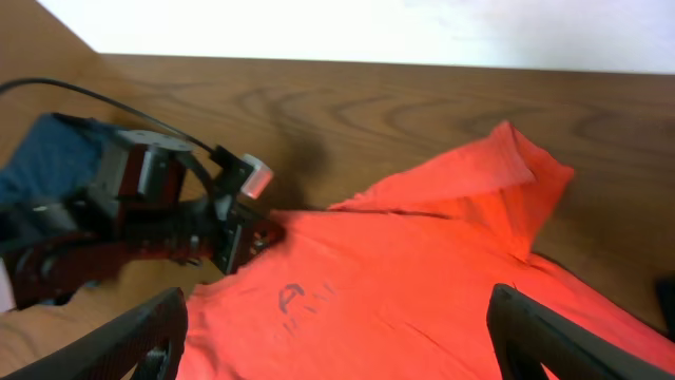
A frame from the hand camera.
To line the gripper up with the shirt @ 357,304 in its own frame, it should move 25 mm right and 226 mm down.
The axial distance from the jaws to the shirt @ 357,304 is 245 mm.
